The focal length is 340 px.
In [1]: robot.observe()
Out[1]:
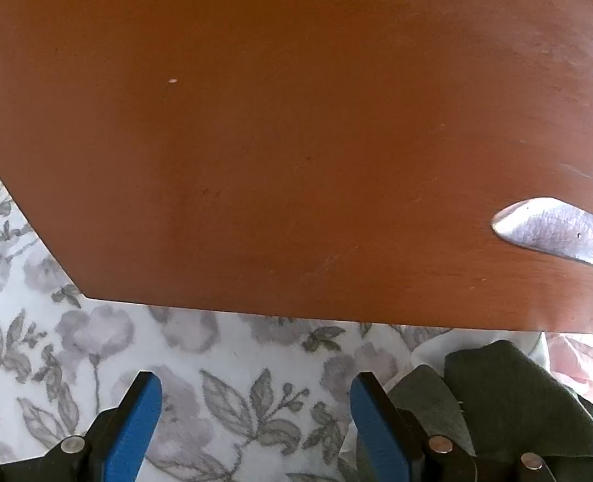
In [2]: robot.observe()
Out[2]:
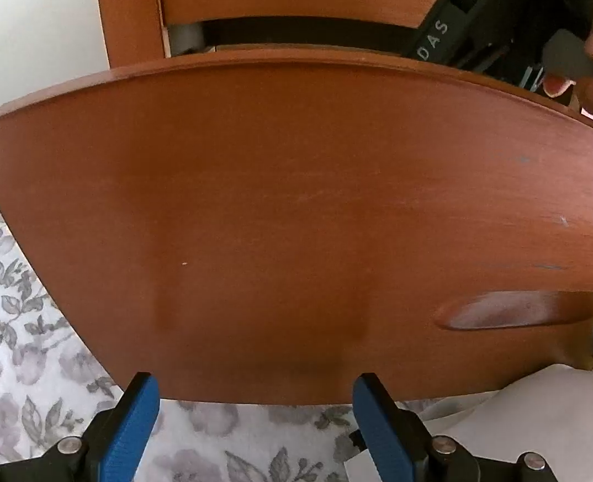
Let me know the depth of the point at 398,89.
0.059 m

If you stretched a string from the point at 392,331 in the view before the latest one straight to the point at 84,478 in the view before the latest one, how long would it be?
0.237 m

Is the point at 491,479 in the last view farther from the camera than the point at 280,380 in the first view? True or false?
false

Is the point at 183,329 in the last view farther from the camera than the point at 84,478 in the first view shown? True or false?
true

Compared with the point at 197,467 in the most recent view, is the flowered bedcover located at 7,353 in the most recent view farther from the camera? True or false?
true

